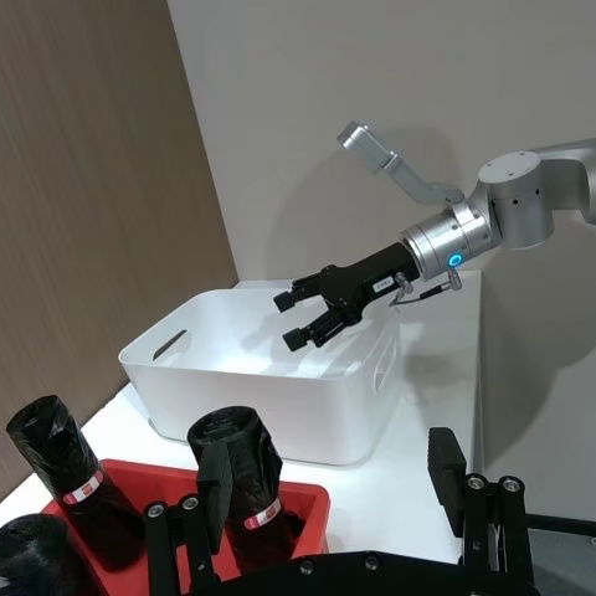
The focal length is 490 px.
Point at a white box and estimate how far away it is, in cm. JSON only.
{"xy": [324, 400], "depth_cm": 45.8}
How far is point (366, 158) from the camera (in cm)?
42.2
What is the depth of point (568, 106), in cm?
72.5
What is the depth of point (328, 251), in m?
0.94
